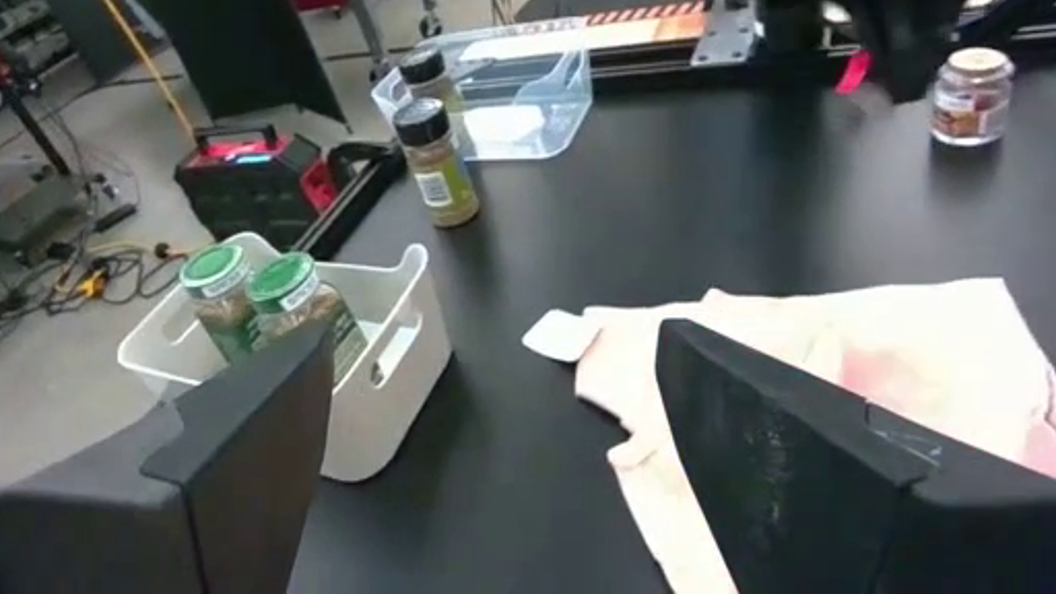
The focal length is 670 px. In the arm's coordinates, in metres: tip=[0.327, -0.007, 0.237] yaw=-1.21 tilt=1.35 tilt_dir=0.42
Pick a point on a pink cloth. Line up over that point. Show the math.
Pink cloth: at (929, 347)
Spot straight below the gripper: below the image
Error right in the image ≈ 0.192 m
Error up in the image ≈ 0.172 m
Image right, in the arm's axes = (cos(yaw), sin(yaw)) = (cos(-1.21), sin(-1.21)) = (0.353, -0.936)
Image up, in the arm's axes = (-sin(yaw), cos(yaw)) = (0.936, 0.353)
Move = error right * image right + error up * image up = 0.192 * (0.353, -0.936) + 0.172 * (0.936, 0.353) = (0.229, -0.119) m
Goal = tip + move = (0.327, -0.007) + (0.229, -0.119) = (0.556, -0.126) m
Distance to move = sqrt(0.229^2 + (-0.119)^2) = 0.258 m
Lined up before moving (within 0.02 m)? 0.258 >= 0.02, so no
